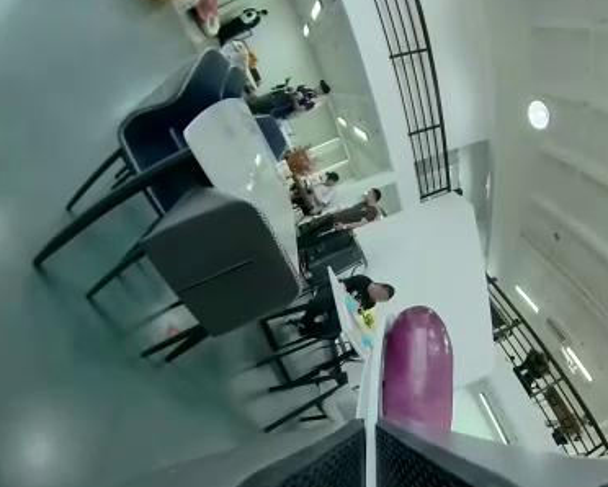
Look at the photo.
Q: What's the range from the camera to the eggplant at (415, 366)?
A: 12.1 cm.
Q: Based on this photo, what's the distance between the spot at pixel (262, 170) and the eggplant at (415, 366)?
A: 123.3 cm.
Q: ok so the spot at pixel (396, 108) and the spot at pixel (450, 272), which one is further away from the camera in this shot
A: The spot at pixel (396, 108).
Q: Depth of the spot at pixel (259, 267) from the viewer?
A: 67.6 cm.
